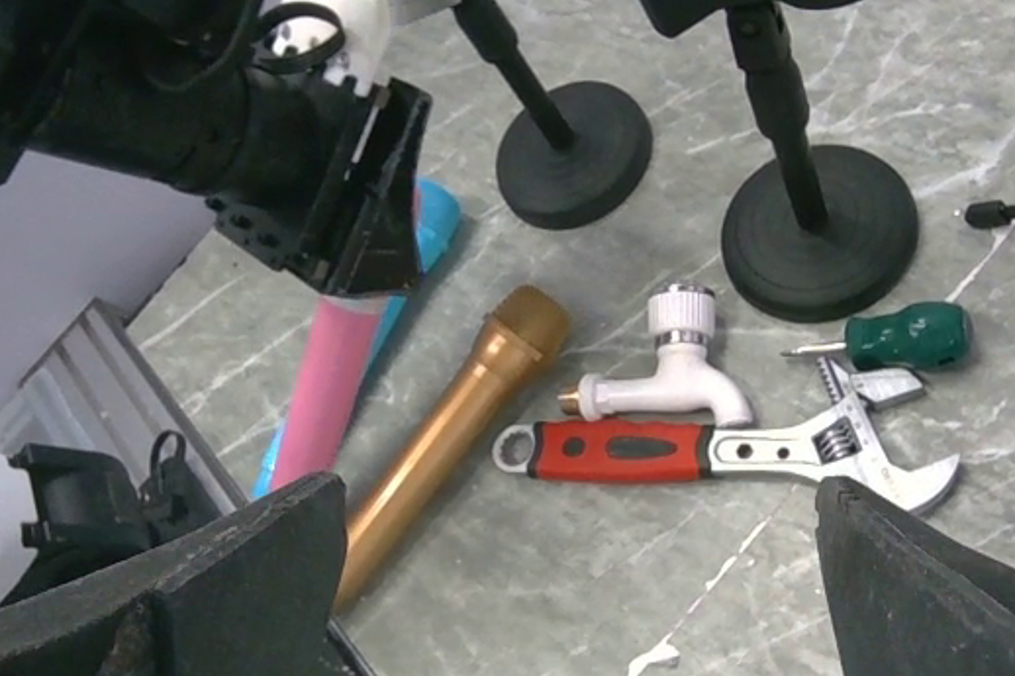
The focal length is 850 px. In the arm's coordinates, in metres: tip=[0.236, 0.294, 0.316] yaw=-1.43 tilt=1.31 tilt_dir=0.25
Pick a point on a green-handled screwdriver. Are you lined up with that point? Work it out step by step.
Green-handled screwdriver: pixel (919, 338)
Where the gripper would land if lowered straight down: (832, 664)
Offset right in the image ≈ 0.062 m
Offset up in the image ≈ 0.149 m
Image right, in the arm's axes = (cos(yaw), sin(yaw)) = (cos(-1.43), sin(-1.43)) = (0.140, -0.990)
Image up, in the arm's axes = (-sin(yaw), cos(yaw)) = (0.990, 0.140)
Move = offset right × image right + offset up × image up = 0.062 × (0.140, -0.990) + 0.149 × (0.990, 0.140) = (0.156, -0.041) m
Goal = tip + move = (0.236, 0.294) + (0.156, -0.041) = (0.392, 0.253) m
Distance to move = √(0.156² + (-0.041)²) = 0.161 m
Lined up (within 0.02 m)? 0.161 ≥ 0.02, so no
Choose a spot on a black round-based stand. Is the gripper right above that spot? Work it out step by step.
Black round-based stand: pixel (816, 273)
Where the gripper would land if lowered straight down: (832, 664)
Offset right in the image ≈ 0.014 m
Offset up in the image ≈ 0.202 m
Image right, in the arm's axes = (cos(yaw), sin(yaw)) = (cos(-1.43), sin(-1.43)) = (0.140, -0.990)
Image up, in the arm's axes = (-sin(yaw), cos(yaw)) = (0.990, 0.140)
Move = offset right × image right + offset up × image up = 0.014 × (0.140, -0.990) + 0.202 × (0.990, 0.140) = (0.202, 0.014) m
Goal = tip + move = (0.236, 0.294) + (0.202, 0.014) = (0.438, 0.308) m
Distance to move = √(0.202² + 0.014²) = 0.202 m
Lined up (within 0.02 m)? 0.202 ≥ 0.02, so no
